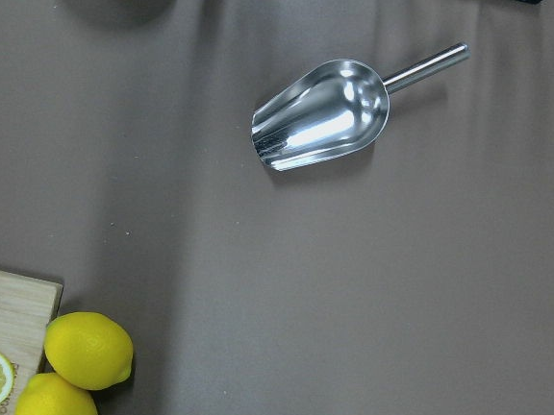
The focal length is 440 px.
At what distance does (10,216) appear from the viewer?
1.546 ft

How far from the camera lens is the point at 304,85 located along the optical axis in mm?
470

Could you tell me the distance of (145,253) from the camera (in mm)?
480

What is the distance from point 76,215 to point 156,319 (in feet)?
0.462

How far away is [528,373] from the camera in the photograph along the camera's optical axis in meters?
0.507

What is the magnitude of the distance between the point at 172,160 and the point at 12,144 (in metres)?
0.171

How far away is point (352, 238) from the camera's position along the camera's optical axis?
497mm

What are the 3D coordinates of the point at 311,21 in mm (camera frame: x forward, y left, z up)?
(503, -39, 213)

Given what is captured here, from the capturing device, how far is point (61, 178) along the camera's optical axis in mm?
477

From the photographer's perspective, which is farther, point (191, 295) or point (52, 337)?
point (191, 295)

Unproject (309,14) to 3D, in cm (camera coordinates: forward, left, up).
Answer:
(50.3, -3.7, 22.0)

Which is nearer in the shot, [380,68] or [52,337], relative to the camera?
[52,337]

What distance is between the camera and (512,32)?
52.0 cm

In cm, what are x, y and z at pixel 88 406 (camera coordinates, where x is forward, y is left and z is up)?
(43.3, 18.3, -19.3)

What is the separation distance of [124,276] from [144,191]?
9.3 centimetres

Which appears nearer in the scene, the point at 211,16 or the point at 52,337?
the point at 52,337

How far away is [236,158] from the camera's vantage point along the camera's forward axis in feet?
1.611

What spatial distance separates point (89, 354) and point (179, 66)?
31.1 cm

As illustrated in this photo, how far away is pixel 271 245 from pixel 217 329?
4.22 inches

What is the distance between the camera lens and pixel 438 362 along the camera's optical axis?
499mm

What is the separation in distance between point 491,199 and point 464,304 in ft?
0.405
